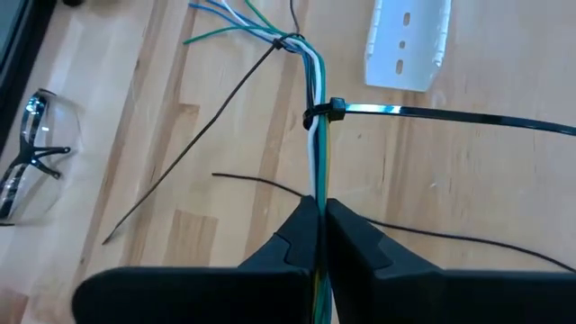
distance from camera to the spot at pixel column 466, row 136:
221 millimetres
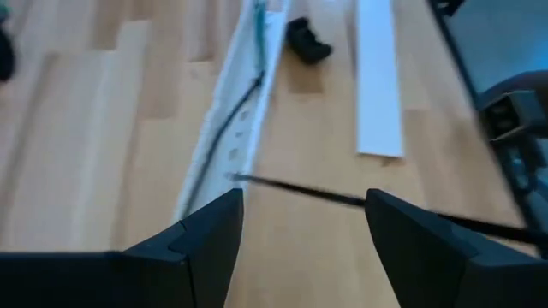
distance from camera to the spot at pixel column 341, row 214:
282 millimetres
